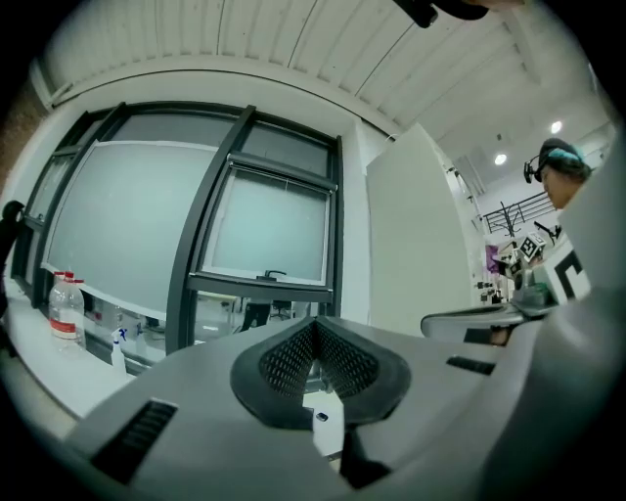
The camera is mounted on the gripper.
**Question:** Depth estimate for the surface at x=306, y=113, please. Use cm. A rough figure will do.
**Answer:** It's about 108 centimetres away.

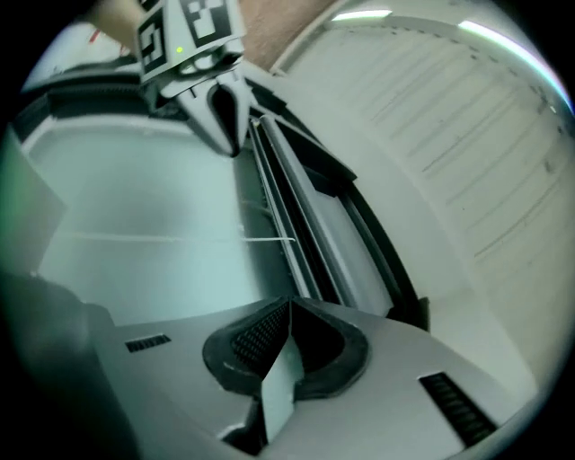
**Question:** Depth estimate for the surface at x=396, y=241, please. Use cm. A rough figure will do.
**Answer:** It's about 65 centimetres away.

